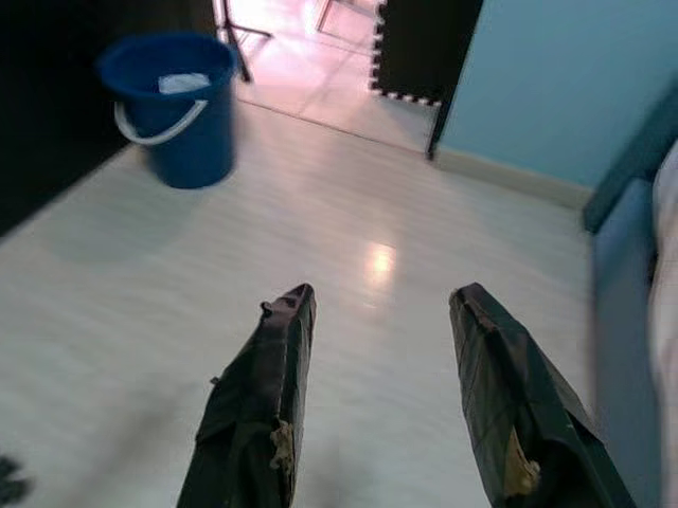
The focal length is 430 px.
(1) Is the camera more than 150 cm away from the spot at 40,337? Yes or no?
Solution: No.
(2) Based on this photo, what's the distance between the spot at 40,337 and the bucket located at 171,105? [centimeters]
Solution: 52.4 cm.
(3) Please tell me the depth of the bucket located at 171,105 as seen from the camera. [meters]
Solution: 0.886 m.
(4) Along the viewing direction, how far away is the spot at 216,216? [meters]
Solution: 1.007 m.
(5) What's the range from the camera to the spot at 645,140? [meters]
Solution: 0.876 m.
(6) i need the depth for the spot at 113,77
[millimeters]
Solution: 908 mm.
